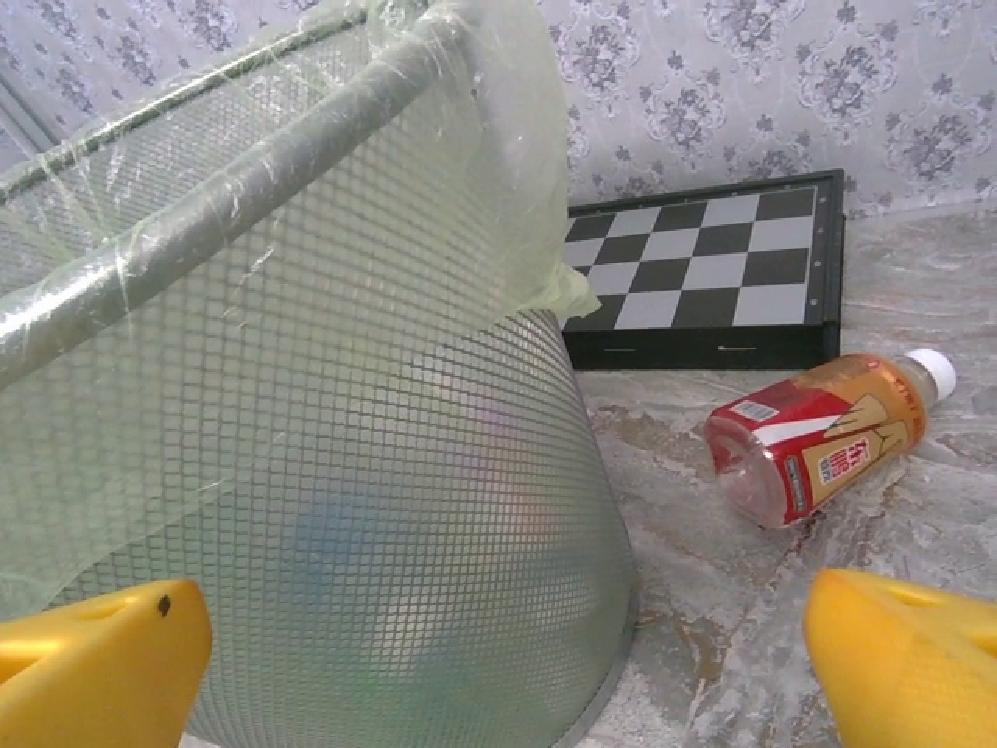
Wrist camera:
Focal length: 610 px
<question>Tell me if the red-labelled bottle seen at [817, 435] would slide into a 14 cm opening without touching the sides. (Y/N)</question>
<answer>Y</answer>
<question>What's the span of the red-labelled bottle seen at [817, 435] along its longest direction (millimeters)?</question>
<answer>around 133 mm</answer>
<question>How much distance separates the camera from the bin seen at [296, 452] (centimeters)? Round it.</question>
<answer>Around 13 cm.</answer>
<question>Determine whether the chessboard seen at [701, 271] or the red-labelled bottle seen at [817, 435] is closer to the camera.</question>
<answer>That's the red-labelled bottle.</answer>
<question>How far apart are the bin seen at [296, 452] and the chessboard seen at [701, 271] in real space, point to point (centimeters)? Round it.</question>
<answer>My estimate is 37 cm.</answer>
